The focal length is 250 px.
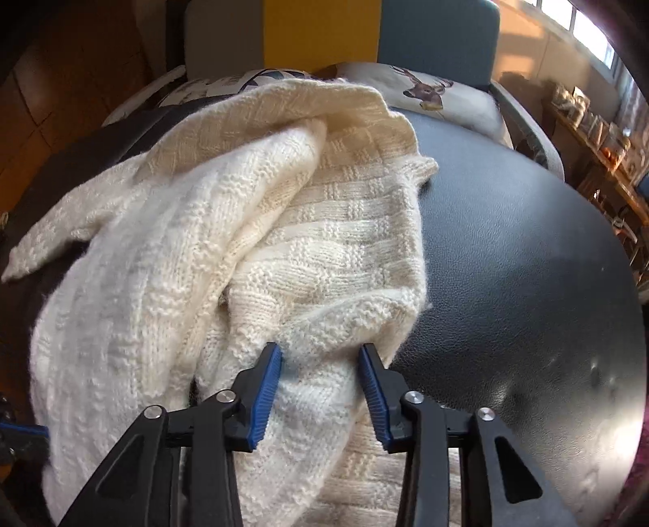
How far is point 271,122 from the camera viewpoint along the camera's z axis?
155mm

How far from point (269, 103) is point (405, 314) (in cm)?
16.5

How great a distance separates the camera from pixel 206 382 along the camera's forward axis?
0.103 m

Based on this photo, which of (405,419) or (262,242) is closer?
(405,419)

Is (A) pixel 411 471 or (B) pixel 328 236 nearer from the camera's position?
(A) pixel 411 471

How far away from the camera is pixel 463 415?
0.216ft

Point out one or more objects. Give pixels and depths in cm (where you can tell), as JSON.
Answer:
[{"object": "deer cushion", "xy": [438, 93], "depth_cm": 41.8}, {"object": "table", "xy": [527, 251], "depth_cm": 15.3}, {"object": "sofa", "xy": [324, 28]}]

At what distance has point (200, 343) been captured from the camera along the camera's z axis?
0.362 ft

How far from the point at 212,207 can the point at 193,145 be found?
0.104 meters

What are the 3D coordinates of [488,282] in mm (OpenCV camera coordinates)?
(114, 0, 141)

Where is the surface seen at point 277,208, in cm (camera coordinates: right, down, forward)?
(-2.5, -4.4, 14.1)

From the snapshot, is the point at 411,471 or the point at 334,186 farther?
the point at 334,186

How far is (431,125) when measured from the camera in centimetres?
23.4

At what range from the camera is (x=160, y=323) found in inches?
3.76

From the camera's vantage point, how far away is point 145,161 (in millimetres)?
174

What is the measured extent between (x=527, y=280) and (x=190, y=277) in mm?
220

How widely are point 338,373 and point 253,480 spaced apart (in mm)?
61

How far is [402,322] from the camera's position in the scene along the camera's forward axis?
10.7 centimetres
